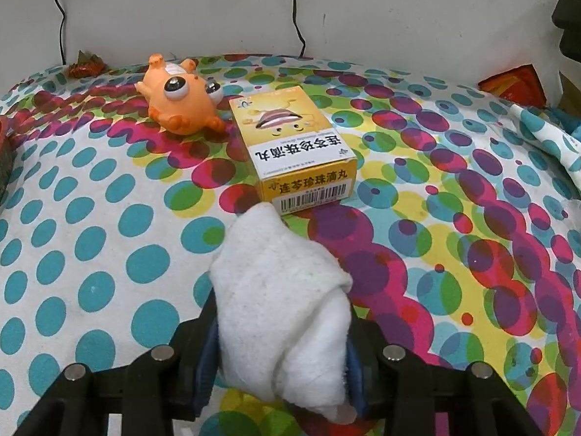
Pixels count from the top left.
**Question:** Tell me if the soft white cloth located at <283, 306> is wider than 3cm.
[1] Yes
[2] No
**Answer:** 1

**Question:** Is the orange toy farther from the camera than the yellow box located at <305, 166>, or is it the other way around?
[1] the yellow box
[2] the orange toy
**Answer:** 2

